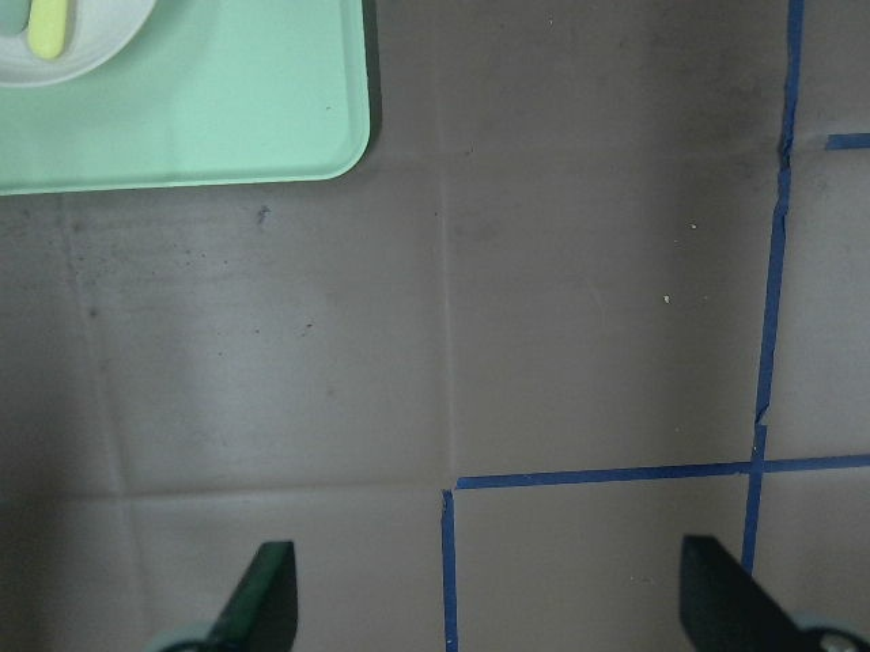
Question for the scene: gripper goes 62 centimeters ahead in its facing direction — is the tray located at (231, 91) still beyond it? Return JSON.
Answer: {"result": false}
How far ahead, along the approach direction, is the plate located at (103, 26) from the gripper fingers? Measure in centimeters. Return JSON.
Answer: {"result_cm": 24.6}
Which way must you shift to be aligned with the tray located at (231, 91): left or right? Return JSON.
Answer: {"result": "left"}
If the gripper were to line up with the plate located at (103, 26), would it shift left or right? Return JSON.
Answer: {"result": "left"}
